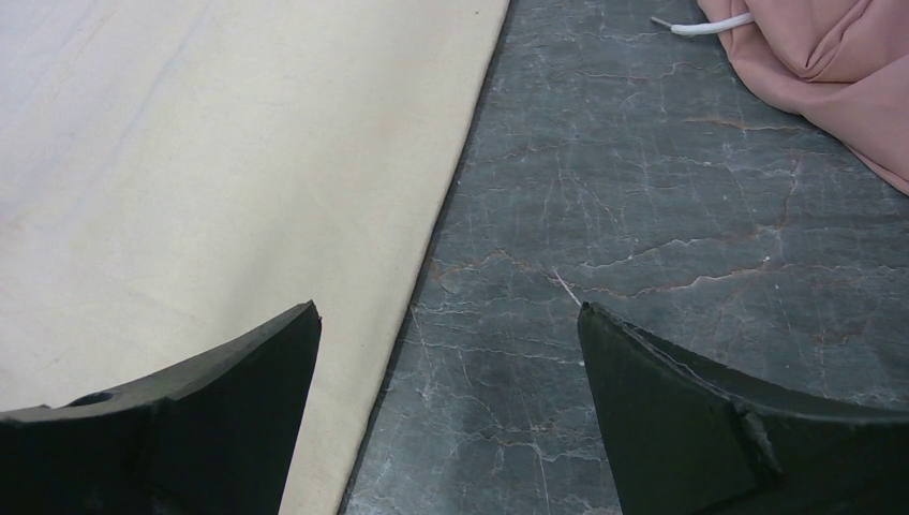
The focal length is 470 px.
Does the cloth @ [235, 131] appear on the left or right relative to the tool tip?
Left
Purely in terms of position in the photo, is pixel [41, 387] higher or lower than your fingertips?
Lower
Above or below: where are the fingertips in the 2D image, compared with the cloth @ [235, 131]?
Below
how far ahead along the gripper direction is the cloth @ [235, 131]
Roughly 7.3 in
